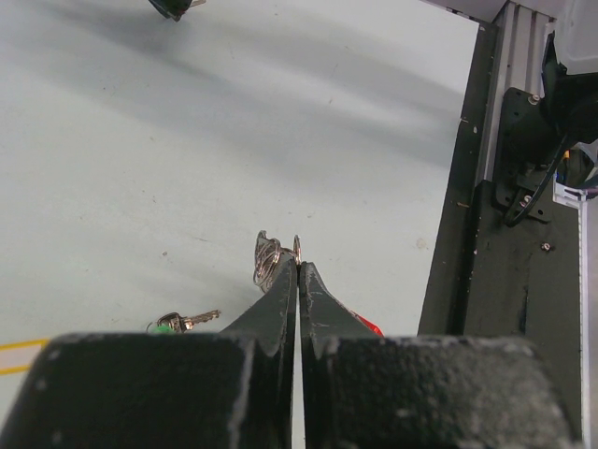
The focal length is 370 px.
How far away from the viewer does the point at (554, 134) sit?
Around 39.1 centimeters.
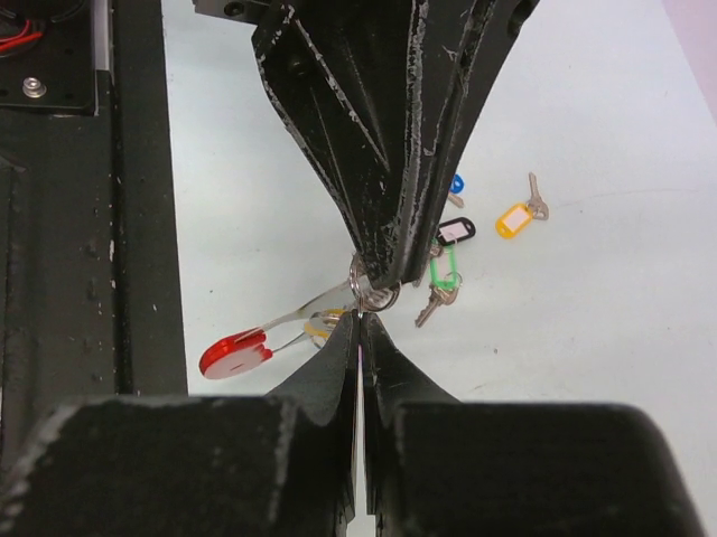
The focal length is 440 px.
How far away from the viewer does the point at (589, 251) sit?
Around 45.0 centimeters.
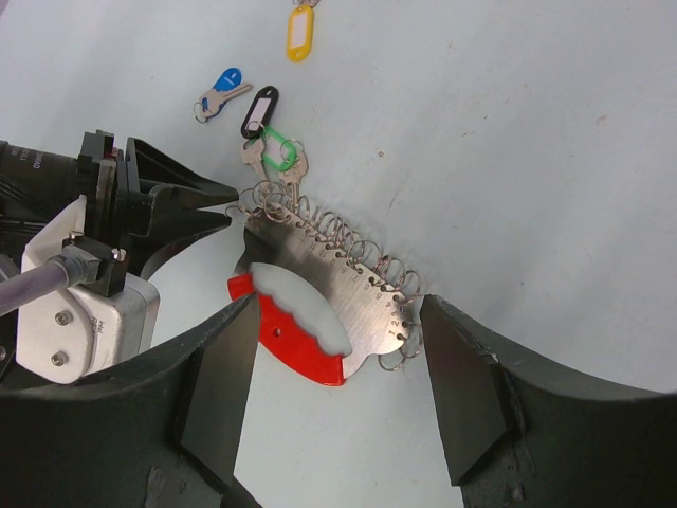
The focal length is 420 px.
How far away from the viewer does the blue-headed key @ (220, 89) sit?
Around 35.5 centimeters.
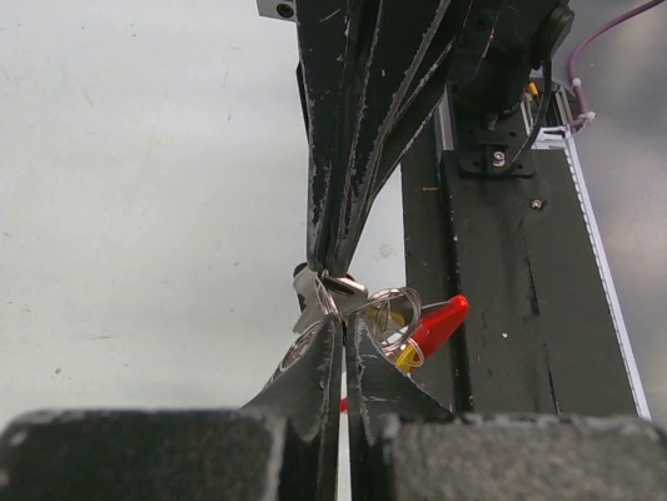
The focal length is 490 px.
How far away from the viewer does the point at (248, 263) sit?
Around 39.4 centimeters.
